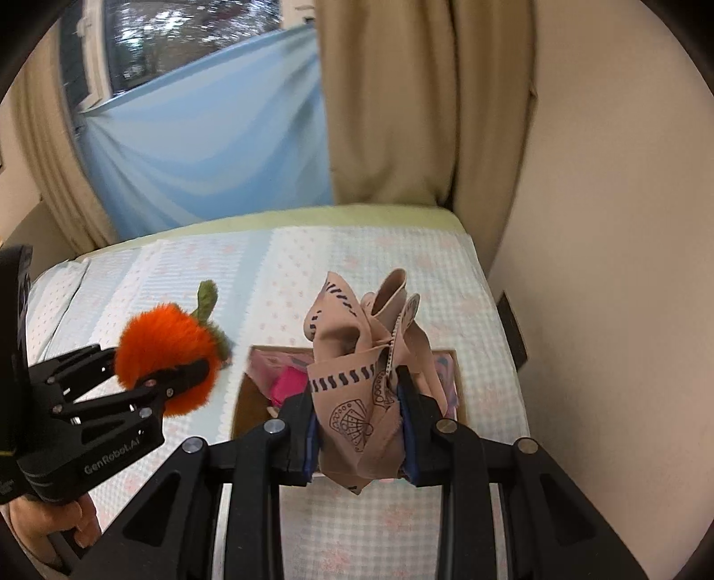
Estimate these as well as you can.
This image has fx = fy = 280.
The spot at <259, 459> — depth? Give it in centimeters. About 6.1 centimeters.
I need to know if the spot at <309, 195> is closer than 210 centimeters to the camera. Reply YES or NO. YES.
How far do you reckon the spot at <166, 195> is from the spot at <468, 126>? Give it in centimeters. ~114.8 centimeters
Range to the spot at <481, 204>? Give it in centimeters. It's 69.5 centimeters away.
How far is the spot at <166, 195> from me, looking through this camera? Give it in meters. Somewhere near 0.896 meters.
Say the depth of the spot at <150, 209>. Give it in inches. Roughly 36.8 inches.
